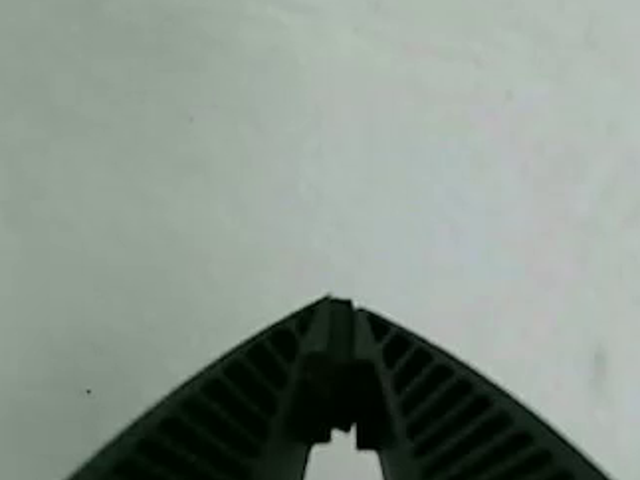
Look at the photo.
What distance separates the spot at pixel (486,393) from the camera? Around 4.3 in.
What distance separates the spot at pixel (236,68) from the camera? Around 9.3 in.
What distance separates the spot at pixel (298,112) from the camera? Around 9.1 in.
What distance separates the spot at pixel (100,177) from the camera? Around 9.8 in.
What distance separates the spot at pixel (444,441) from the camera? Around 4.0 in.
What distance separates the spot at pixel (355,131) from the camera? Around 9.0 in.
